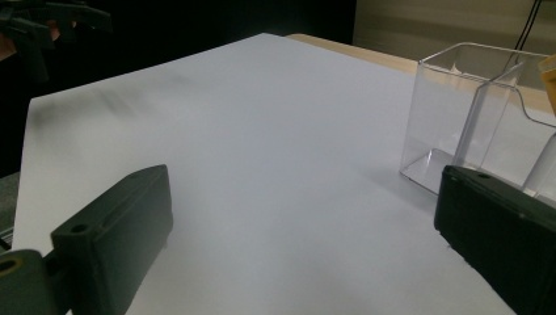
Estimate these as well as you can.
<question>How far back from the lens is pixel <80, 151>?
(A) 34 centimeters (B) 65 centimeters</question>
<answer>A</answer>
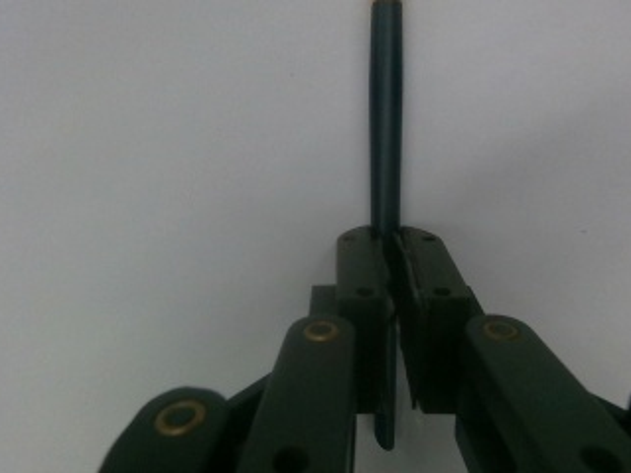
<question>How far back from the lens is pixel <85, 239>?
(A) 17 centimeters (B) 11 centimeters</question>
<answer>B</answer>
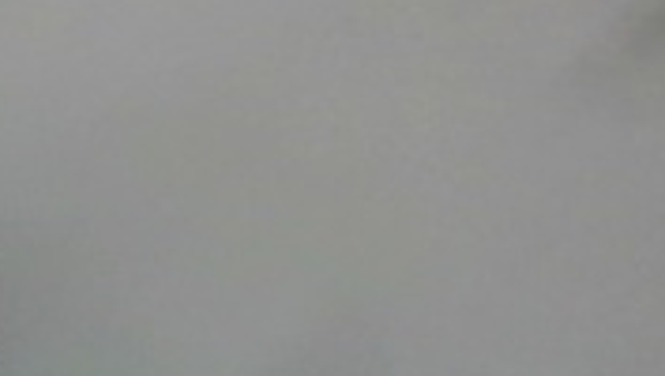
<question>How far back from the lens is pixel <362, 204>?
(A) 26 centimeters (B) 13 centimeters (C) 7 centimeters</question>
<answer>A</answer>
